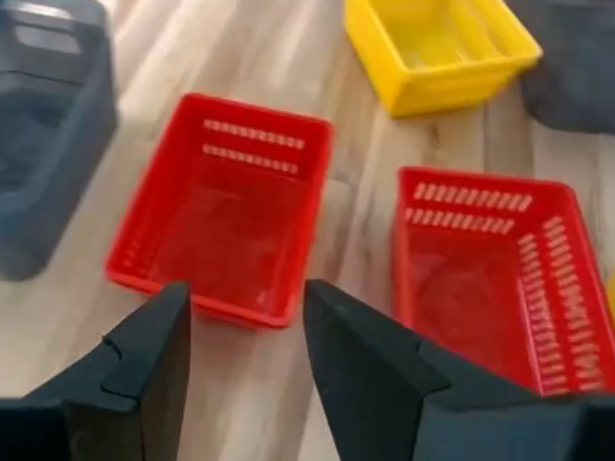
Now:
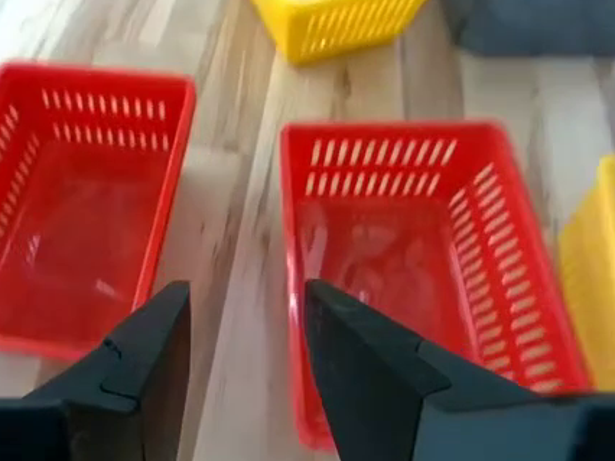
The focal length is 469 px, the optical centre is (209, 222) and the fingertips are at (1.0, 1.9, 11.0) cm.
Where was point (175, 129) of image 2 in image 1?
[315, 161]
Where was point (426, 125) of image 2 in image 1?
[509, 179]
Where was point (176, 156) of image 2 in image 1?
[323, 182]
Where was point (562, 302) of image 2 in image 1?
[613, 332]
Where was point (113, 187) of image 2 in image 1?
[250, 198]
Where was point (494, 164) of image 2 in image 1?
[561, 216]
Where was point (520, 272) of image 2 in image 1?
[578, 305]
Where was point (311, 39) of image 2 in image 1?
[414, 100]
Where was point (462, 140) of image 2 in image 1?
[536, 195]
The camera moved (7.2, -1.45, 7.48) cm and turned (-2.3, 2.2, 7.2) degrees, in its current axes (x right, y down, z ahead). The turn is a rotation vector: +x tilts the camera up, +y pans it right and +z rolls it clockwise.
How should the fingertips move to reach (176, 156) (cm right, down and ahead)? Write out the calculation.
In image 1: (323, 182)
Lens distortion: small
With the camera's turn undone = (323, 182) rotated by (2.3, -2.2, -7.2) degrees = (298, 151)
Shift in x = 298 - 176 = 122 px
Pixels from centre = 298 - 209 = 89 px
Depth = (focal length × move right - pixels from centre × move ahead) / shift = (469 × 7.2 - 89 × 7.48) / 122 = (3376.8 - 665.72) / 122 = 2711.08 / 122 = 22.2 cm
Right of the camera = (x - centre x) × depth / focal length = (176 - 209) × 22.2 / 469 = -1.6 cm
Down from the camera = (y - centre y) × depth / focal length = (156 - 222) × 22.2 / 469 = -3.1 cm
Offset = (right, down, depth) - fingertips = (-1.6, -3.1, 22.2) - (1.0, 1.9, 11.0) = (-2.6, -5.0, 11.2) cm
Between the fingers? no
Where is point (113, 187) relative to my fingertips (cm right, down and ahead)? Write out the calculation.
In image 1: (250, 198)
Lens distortion: small
With the camera's turn undone = (250, 198) rotated by (2.3, -2.2, -7.2) degrees = (228, 175)
Shift in x = 228 - 113 = 115 px
Pixels from centre = 228 - 209 = 19 px
Depth = (focal length × move right - pixels from centre × move ahead) / shift = (469 × 7.2 - 19 × 7.48) / 115 = (3376.8 - 142.12) / 115 = 3234.68 / 115 = 28.1 cm
Right of the camera = (x - centre x) × depth / focal length = (113 - 209) × 28.1 / 469 = -5.8 cm
Down from the camera = (y - centre y) × depth / focal length = (187 - 222) × 28.1 / 469 = -2.1 cm
Offset = (right, down, depth) - fingertips = (-5.8, -2.1, 28.1) - (1.0, 1.9, 11.0) = (-6.8, -4.0, 17.1) cm
Between the fingers? no
